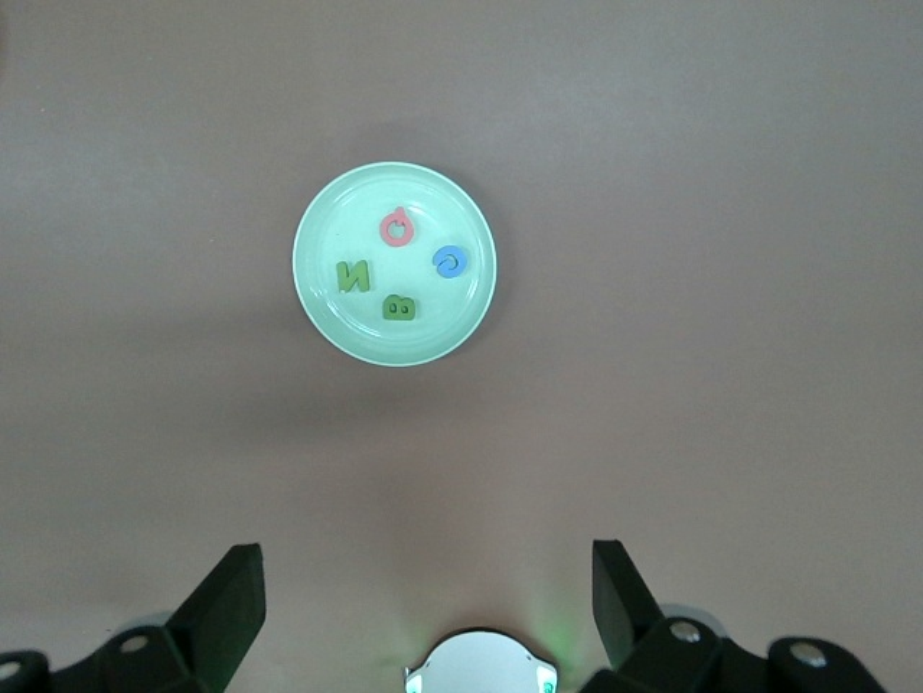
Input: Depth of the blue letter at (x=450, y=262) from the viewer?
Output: 55.6 cm
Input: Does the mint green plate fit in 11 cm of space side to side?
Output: no
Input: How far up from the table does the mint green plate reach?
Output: 2.0 cm
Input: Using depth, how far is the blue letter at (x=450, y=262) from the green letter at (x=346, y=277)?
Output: 10.6 cm
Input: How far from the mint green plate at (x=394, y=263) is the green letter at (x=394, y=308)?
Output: 4.5 cm
